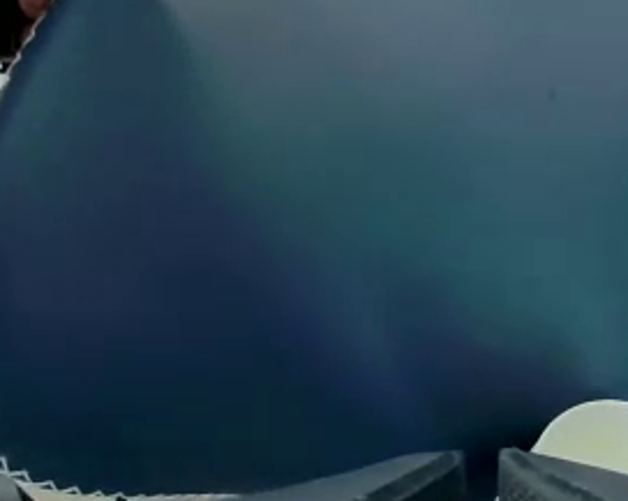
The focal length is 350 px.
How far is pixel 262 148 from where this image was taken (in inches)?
5.02

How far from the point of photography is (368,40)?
11.5 cm

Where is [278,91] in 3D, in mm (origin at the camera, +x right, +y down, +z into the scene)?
(-15, -54, 123)

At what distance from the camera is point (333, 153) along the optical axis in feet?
0.413

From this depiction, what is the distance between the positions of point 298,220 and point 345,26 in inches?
2.71

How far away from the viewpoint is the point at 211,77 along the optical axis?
12.5 cm

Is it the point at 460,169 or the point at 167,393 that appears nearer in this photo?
the point at 460,169

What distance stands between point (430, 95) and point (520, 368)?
0.142 m

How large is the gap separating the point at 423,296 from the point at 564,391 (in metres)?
0.124

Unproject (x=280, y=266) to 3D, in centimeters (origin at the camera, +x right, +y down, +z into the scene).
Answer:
(-1.2, 0.6, 13.8)

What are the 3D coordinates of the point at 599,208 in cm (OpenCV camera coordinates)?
(12.4, -2.2, 12.1)

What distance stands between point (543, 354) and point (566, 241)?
2.65 inches

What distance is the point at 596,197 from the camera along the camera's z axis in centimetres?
11.9

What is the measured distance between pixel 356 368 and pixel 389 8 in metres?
0.143

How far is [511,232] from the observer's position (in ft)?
0.422

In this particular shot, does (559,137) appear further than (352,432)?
No

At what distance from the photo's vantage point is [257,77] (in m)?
0.123

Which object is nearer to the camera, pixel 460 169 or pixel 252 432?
pixel 460 169

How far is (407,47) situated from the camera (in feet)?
0.373

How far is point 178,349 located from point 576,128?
18.7cm

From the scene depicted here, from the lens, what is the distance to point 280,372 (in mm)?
155
